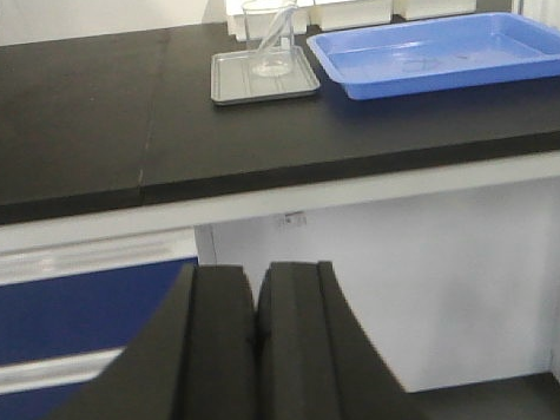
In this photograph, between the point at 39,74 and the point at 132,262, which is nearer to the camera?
the point at 132,262

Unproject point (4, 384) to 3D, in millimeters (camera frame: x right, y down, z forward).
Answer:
(-320, 201, 682)

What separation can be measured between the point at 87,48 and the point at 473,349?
3.249ft

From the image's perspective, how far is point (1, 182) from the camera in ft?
1.97

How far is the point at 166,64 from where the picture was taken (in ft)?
3.10

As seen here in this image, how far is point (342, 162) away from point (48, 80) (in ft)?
1.90

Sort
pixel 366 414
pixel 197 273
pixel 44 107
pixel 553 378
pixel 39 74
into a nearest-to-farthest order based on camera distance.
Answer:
pixel 366 414, pixel 197 273, pixel 44 107, pixel 39 74, pixel 553 378

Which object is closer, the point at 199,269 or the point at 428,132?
the point at 199,269

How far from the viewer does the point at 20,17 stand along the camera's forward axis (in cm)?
117.0

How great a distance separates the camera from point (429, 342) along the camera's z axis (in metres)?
1.23

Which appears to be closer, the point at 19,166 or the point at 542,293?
the point at 19,166

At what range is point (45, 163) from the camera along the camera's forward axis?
63.0 cm

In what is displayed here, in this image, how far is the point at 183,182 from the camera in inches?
22.35

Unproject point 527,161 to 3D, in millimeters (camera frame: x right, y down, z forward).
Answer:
(256, -51, 612)

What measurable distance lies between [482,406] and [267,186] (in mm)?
917

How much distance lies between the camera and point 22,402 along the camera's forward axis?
0.70 m

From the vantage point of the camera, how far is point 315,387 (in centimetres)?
8.7

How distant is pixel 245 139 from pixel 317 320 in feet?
1.80

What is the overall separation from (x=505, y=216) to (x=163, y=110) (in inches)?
27.12

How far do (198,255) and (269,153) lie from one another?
140 mm

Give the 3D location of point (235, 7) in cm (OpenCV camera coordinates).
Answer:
(-8.0, -36.0, 100.5)

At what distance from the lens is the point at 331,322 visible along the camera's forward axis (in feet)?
0.35

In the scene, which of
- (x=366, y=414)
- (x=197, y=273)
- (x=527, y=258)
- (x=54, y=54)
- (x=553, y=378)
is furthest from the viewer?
(x=553, y=378)
